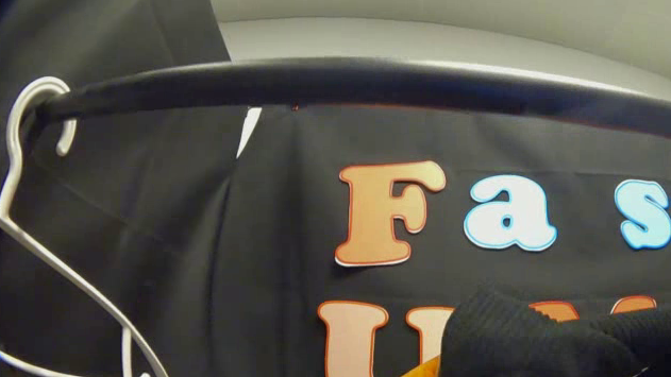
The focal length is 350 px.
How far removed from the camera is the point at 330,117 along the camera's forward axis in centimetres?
106.5

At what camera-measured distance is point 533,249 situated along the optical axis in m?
0.673

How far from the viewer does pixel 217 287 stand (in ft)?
2.700

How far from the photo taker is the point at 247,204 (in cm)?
94.1

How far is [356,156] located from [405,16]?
4.348 feet

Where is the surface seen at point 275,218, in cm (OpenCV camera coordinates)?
(-16.4, 8.8, 91.2)

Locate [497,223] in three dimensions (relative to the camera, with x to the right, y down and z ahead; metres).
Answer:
(0.379, 0.096, 0.735)

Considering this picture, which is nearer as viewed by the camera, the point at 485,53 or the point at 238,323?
the point at 238,323

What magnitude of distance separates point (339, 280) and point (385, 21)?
168.9 centimetres

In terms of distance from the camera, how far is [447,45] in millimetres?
1623

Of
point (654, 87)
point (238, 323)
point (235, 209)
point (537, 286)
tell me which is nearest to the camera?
point (537, 286)

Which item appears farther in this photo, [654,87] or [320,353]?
[654,87]

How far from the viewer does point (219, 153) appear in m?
0.965

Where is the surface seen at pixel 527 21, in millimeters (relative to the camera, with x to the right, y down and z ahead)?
(1027, -1155, 1544)

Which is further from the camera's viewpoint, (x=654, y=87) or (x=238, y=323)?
(x=654, y=87)

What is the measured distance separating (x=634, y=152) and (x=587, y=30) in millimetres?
1336

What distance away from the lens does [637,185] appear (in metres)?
0.675

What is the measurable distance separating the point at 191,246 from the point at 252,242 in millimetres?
168

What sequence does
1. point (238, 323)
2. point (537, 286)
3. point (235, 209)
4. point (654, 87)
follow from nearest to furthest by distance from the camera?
point (537, 286), point (238, 323), point (235, 209), point (654, 87)

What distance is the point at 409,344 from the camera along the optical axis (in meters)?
0.623

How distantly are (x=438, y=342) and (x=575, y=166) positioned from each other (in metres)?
0.664

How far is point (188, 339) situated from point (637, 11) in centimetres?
266.9

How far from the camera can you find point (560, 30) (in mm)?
1519
